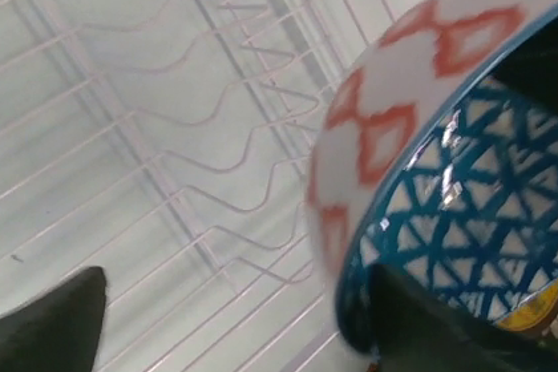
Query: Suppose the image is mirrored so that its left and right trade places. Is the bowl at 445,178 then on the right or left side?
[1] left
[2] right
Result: 1
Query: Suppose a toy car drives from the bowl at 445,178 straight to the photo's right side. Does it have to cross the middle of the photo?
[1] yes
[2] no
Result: 2
